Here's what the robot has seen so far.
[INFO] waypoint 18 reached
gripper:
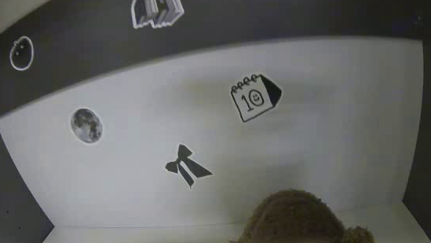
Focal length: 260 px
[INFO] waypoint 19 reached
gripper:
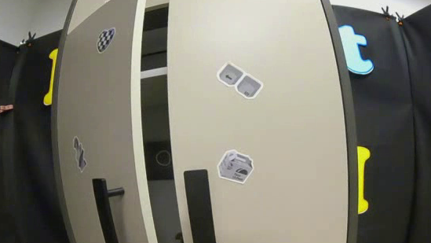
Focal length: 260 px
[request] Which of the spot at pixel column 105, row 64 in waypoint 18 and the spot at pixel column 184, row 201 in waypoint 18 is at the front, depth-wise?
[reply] The spot at pixel column 105, row 64 in waypoint 18.
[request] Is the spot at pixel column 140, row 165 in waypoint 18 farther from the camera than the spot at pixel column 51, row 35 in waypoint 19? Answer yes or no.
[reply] No.
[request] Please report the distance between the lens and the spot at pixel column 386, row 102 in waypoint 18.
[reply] 19.8 centimetres.
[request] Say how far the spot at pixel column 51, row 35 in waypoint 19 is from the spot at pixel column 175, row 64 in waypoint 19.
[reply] 105.5 centimetres.
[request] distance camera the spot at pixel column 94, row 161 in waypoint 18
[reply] 25.9 centimetres.
